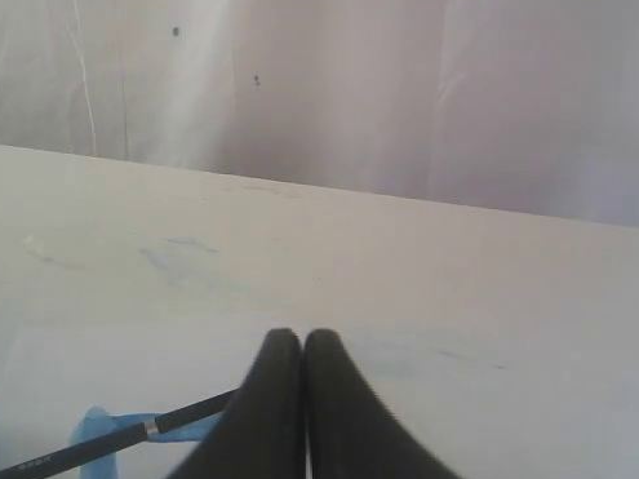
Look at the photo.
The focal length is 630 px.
Depth ordering question: the surface at <3, 123> in front of the surface at <435, 122> relative to the camera? Write 1 for yes and 0 for no.

0

At what distance from the camera does the surface at <96, 118> appear, in cm? Just the number.

85.5

Which is nearer in depth, the surface at <523, 285> or the surface at <152, 189>?

surface at <523, 285>

